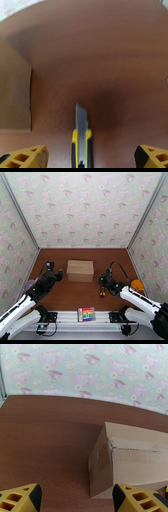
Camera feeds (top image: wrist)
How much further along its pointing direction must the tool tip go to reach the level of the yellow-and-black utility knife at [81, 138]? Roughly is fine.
6 centimeters
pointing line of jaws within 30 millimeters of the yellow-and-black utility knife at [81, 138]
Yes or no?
No
